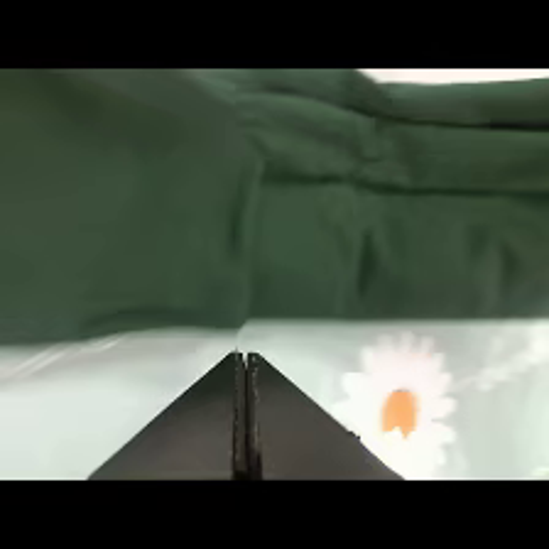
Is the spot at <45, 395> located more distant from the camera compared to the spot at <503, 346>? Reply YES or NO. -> NO
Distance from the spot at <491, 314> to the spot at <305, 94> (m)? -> 0.238 m
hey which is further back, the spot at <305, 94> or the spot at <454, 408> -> the spot at <454, 408>
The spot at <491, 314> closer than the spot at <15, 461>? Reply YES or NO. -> NO
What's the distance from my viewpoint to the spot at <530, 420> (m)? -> 0.503 m
